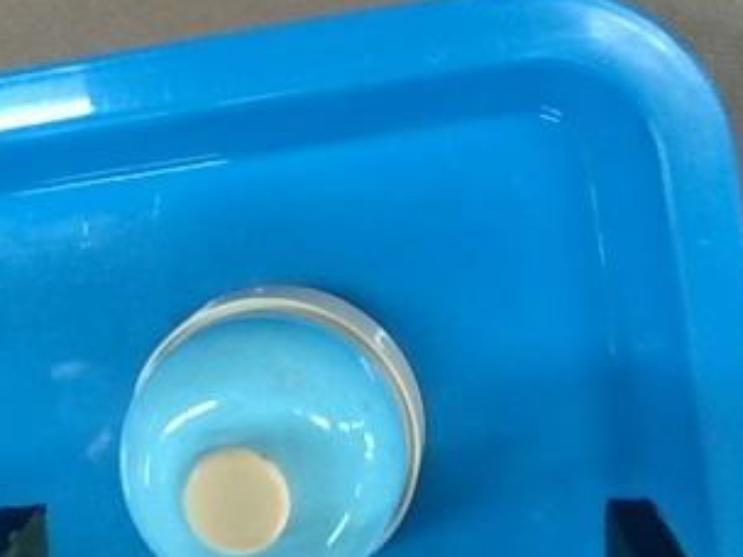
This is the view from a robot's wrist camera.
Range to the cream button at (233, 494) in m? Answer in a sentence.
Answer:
The depth at the cream button at (233, 494) is 0.172m.
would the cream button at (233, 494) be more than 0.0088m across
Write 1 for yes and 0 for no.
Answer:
1
